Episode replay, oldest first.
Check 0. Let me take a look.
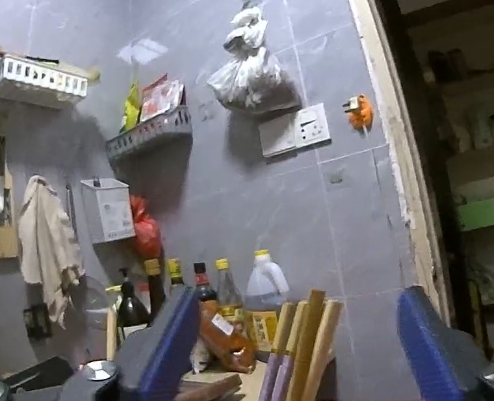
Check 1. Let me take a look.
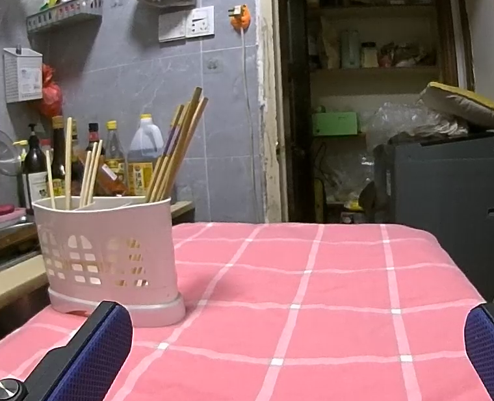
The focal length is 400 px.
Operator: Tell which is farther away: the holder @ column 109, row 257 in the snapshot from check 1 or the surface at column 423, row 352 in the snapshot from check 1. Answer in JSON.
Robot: {"answer": "holder @ column 109, row 257 in the snapshot from check 1"}
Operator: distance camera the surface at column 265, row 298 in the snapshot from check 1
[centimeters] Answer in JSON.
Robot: {"answer_cm": 44.8}
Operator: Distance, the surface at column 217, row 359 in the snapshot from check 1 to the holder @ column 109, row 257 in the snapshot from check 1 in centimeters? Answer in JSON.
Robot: {"answer_cm": 15.6}
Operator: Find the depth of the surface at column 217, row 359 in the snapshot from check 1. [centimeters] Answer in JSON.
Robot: {"answer_cm": 33.0}
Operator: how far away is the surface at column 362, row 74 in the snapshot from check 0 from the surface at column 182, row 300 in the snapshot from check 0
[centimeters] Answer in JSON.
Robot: {"answer_cm": 82.4}
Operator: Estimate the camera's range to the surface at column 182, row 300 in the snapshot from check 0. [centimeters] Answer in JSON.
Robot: {"answer_cm": 11.7}
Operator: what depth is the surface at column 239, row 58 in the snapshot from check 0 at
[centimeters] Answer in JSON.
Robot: {"answer_cm": 92.7}
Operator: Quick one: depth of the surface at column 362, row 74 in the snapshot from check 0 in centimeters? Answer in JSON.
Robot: {"answer_cm": 83.0}
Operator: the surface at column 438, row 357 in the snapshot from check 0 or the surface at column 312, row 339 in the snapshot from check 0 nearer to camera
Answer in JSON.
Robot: {"answer": "surface at column 438, row 357 in the snapshot from check 0"}
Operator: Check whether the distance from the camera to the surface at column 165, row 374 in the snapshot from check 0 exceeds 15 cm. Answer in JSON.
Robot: {"answer": false}
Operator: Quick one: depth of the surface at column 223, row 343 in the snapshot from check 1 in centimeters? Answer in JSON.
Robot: {"answer_cm": 35.6}
